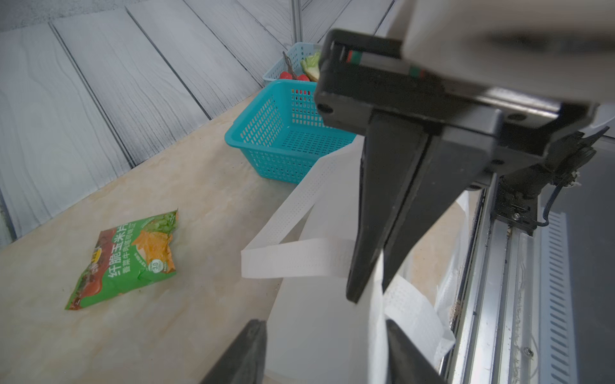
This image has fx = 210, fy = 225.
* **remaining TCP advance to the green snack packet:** 187 millimetres
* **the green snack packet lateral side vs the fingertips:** left
